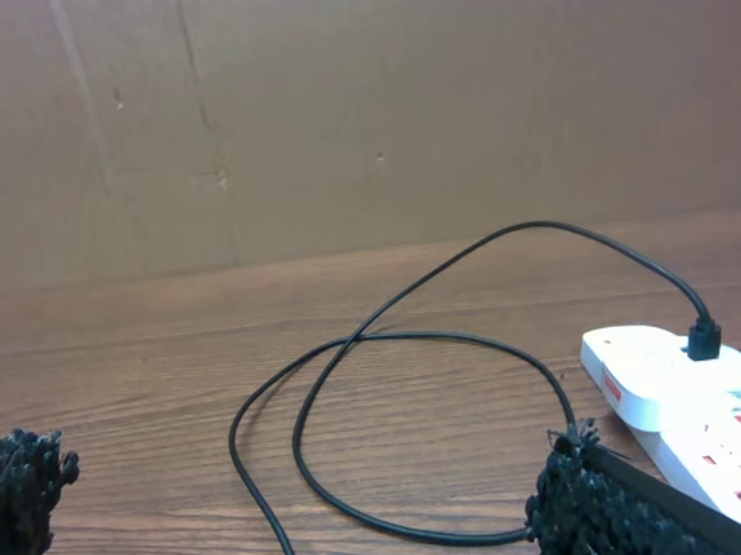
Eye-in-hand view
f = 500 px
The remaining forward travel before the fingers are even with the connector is 16.1 cm.
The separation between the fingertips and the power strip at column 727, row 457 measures 27.8 cm.
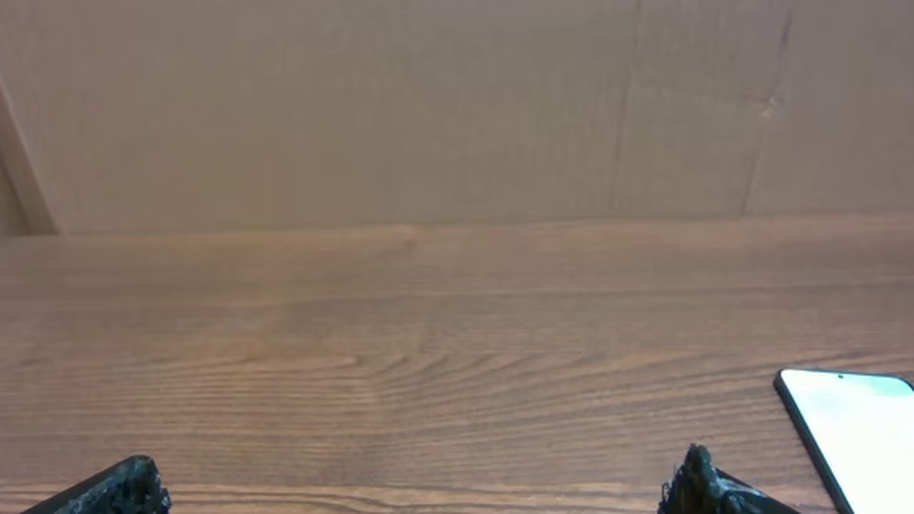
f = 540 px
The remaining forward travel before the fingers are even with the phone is 16.7 cm.
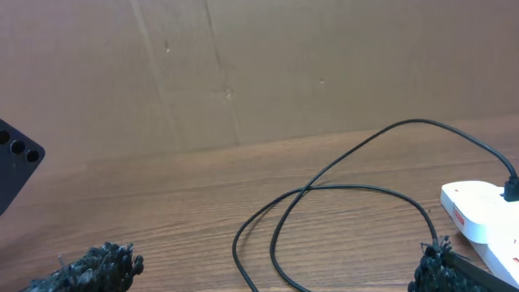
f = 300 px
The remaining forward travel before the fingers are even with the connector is 16.1 cm.
